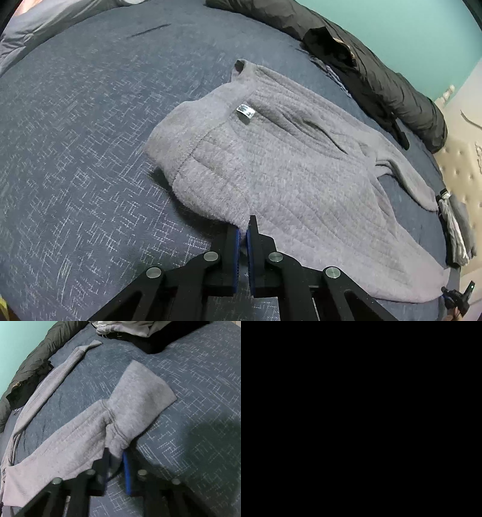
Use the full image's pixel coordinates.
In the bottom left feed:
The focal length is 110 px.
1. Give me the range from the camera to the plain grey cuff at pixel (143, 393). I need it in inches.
5.0 in
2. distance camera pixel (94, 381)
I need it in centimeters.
22.7 cm
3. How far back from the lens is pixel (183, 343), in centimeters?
14.2 cm
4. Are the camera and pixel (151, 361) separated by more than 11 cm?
Yes
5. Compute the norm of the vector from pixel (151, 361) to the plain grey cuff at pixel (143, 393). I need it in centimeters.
7.9 cm
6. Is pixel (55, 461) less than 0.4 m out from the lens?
Yes
